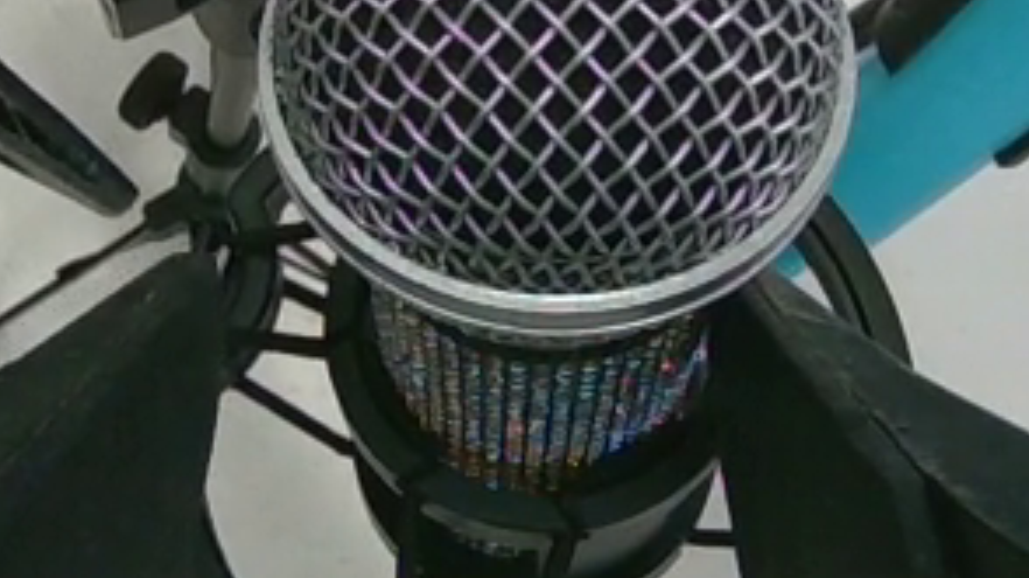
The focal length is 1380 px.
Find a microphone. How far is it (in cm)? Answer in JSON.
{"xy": [554, 54], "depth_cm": 10.6}
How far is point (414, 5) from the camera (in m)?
0.109
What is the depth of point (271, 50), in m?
0.120
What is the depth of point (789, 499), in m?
0.112
